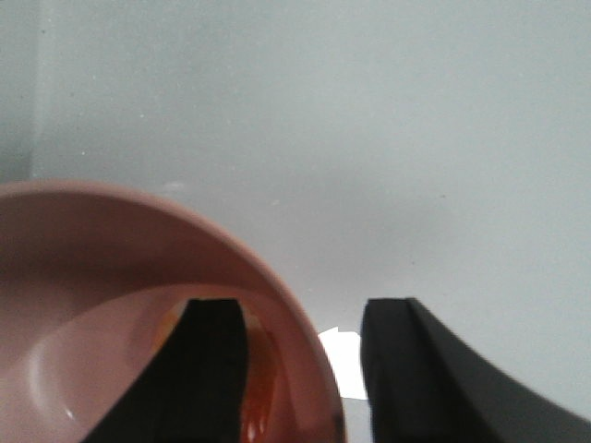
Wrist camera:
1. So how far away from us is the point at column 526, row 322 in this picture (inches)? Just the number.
6.8
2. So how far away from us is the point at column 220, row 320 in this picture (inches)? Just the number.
4.2
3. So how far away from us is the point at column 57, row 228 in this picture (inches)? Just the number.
5.1
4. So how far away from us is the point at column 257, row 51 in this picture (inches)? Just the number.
6.6
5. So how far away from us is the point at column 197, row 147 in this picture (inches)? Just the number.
6.6
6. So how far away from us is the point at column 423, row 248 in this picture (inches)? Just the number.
6.7
